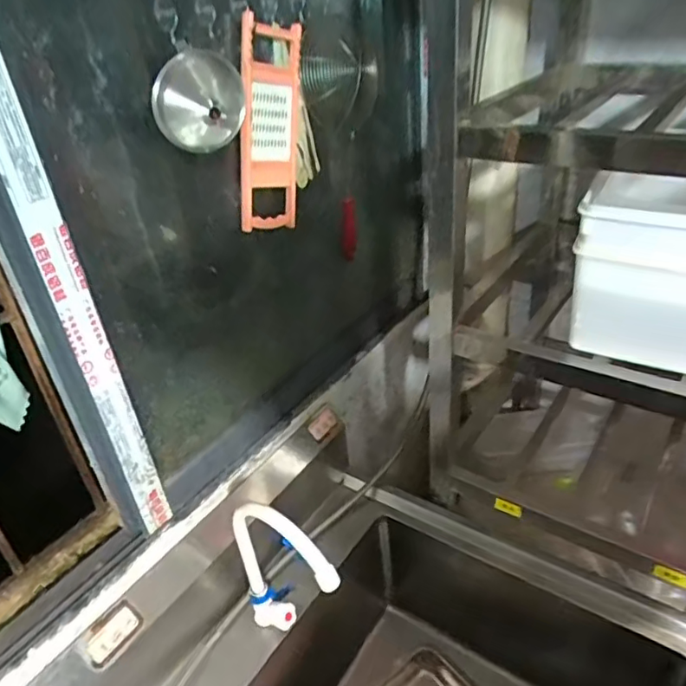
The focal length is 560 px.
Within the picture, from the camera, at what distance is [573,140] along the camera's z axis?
1.965ft

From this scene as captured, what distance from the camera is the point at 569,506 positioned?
1.161 m

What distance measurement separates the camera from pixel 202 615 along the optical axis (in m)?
0.867

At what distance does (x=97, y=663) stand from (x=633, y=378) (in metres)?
0.754

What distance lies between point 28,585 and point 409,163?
3.201 feet

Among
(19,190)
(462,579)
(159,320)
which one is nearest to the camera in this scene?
(19,190)

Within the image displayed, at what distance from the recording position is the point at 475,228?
3.749 ft

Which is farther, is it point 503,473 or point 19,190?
point 503,473

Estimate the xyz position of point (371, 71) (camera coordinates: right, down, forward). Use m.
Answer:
(0.044, -0.423, 0.873)

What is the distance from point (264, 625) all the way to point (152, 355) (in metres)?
0.444

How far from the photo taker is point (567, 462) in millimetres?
1219

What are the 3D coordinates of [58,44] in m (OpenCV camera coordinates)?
(-0.274, -0.287, 0.538)

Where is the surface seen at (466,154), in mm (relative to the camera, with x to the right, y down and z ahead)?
(160, -245, 727)

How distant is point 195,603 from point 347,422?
0.435 meters

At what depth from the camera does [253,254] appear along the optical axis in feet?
2.784

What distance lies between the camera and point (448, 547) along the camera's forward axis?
0.967 metres

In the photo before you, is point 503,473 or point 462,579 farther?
point 503,473

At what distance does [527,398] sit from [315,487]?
603mm

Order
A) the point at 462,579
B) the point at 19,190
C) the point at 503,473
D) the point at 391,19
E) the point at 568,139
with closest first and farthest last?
the point at 19,190 < the point at 568,139 < the point at 391,19 < the point at 462,579 < the point at 503,473

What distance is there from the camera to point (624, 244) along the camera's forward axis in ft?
2.122

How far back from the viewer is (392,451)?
133.8cm

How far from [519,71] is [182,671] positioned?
1020mm

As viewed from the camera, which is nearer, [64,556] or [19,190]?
[19,190]
